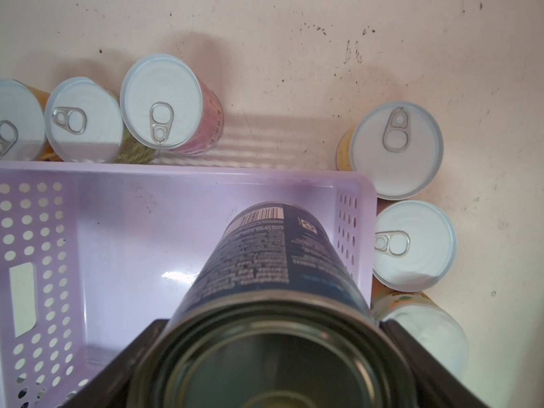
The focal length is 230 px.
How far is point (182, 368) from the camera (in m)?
0.067
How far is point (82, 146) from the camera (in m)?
0.212
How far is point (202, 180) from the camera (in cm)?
26.5
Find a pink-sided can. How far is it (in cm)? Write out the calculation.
Position in the image: (173, 115)
Edge pixels: (138, 140), (199, 80)
Apparent size = sqrt((199 - 138)**2 + (140 - 80)**2) = 86 px
Physical size ~ 7.5 cm
Distance from the camera = focal length * physical size / apparent size = 230 * 7.5 / 86 = 20.1 cm
